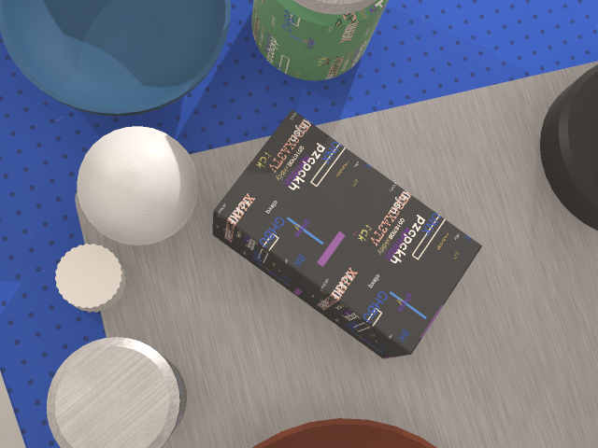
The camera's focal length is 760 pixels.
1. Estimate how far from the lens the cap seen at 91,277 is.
About 42.3cm.
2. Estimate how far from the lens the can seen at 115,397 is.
About 30.5cm.
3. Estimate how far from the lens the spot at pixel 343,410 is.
About 44.7cm.
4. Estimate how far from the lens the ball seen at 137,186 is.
About 39.4cm.
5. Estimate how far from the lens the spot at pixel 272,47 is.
About 46.1cm.
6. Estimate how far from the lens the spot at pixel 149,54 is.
About 47.6cm.
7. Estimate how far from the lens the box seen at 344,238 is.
About 40.1cm.
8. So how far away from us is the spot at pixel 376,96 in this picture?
About 49.3cm.
